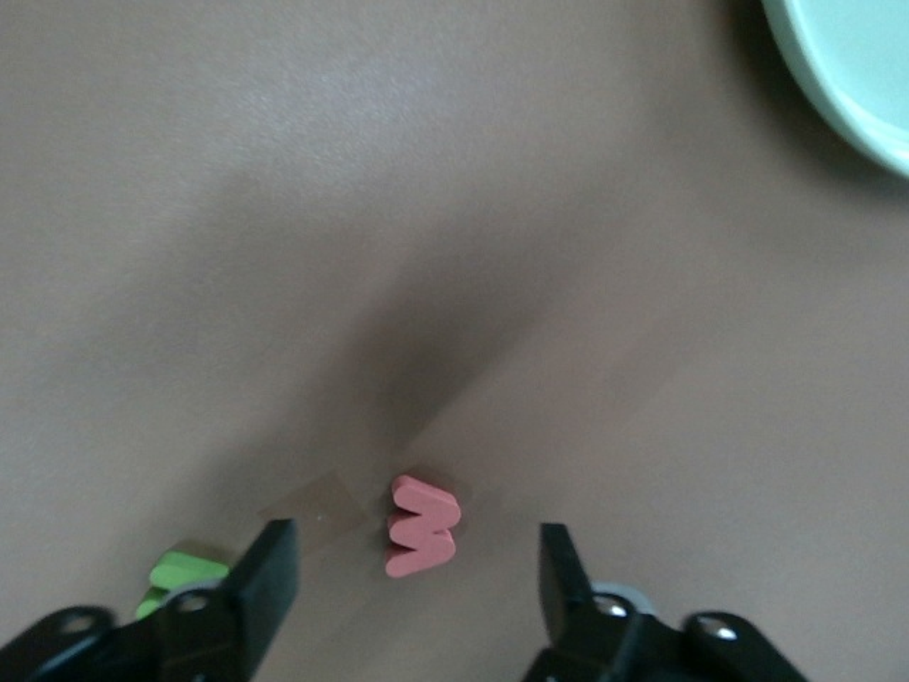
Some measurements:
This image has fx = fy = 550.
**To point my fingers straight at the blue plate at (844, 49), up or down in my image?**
To face the blue plate head-on, the arm should shift in its camera frame up.

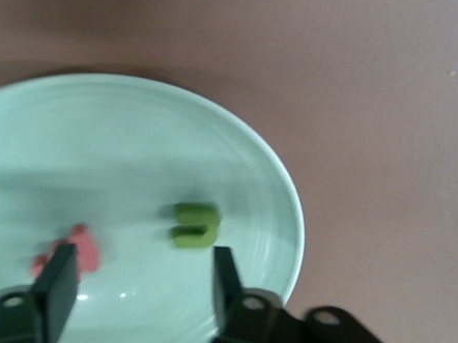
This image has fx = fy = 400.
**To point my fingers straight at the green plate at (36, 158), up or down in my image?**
To face the green plate head-on, the arm should shift in its camera frame up.

